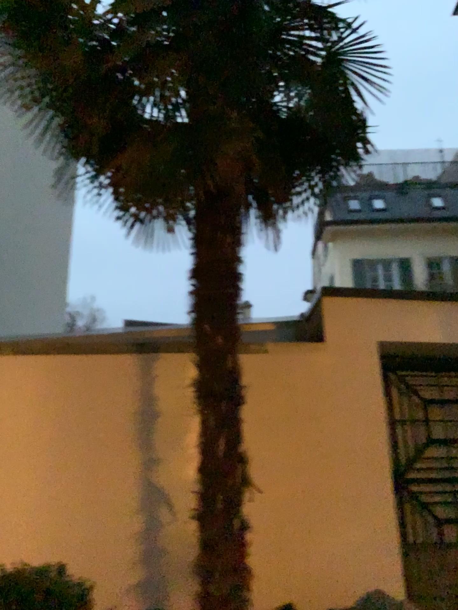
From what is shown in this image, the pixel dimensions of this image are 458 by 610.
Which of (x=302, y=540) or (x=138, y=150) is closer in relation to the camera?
(x=138, y=150)

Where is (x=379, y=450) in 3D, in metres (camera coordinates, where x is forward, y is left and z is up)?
(3.72, -1.10, -1.10)

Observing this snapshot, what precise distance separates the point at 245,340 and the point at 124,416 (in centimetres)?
110

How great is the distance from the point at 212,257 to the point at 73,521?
198cm

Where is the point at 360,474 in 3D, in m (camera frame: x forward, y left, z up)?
(3.66, -0.94, -1.26)

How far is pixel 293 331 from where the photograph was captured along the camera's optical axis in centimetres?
397

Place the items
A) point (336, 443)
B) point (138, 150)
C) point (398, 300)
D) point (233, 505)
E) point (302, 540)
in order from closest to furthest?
point (233, 505)
point (138, 150)
point (302, 540)
point (336, 443)
point (398, 300)

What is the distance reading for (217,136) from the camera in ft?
9.69

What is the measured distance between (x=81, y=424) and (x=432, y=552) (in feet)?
9.27

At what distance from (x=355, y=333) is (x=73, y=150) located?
8.15 ft

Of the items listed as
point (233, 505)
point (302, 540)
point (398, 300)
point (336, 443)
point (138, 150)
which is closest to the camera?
point (233, 505)

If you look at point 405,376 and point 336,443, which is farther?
point 405,376

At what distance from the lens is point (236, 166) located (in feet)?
10.4

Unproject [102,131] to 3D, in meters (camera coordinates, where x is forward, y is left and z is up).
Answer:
(3.14, 0.77, 1.03)

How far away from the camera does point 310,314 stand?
13.4 feet

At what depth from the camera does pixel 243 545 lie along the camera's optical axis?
111 inches

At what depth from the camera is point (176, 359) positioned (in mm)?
3867

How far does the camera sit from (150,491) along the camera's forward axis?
3.52 m

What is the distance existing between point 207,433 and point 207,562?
2.23 ft

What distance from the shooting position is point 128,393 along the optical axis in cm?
374

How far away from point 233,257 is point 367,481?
1867 millimetres

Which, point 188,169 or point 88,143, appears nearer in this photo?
point 188,169

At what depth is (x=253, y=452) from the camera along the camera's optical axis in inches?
145
